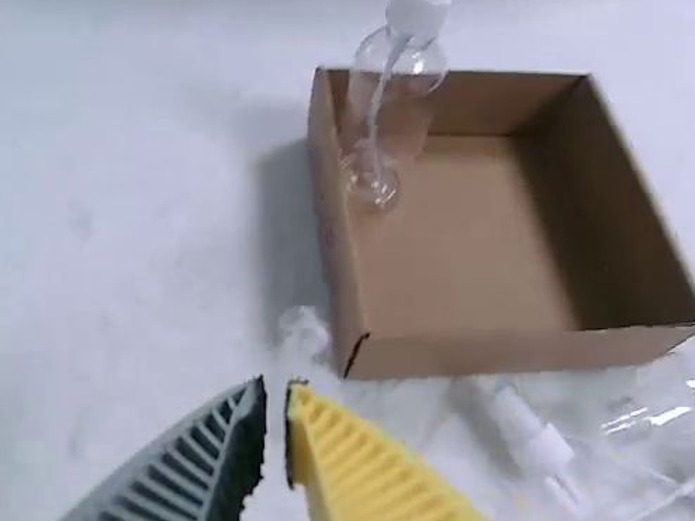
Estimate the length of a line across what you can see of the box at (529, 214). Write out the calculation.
Real span ≈ 15.7 cm
Endpoints: (320, 226), (657, 207)
Span in pixels = √((657 - 320)² + (226 - 207)²) = 338 px
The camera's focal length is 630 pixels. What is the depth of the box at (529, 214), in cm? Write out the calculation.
Distance from the camera = focal length · real span / span in pixels = 630 · 15.7 / 338 = 29.3 cm
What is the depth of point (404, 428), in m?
0.281
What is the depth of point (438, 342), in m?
0.267
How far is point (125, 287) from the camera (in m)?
0.302
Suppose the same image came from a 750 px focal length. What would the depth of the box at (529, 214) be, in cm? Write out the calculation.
Distance from the camera = focal length · real span / span in pixels = 750 · 15.7 / 338 = 34.8 cm
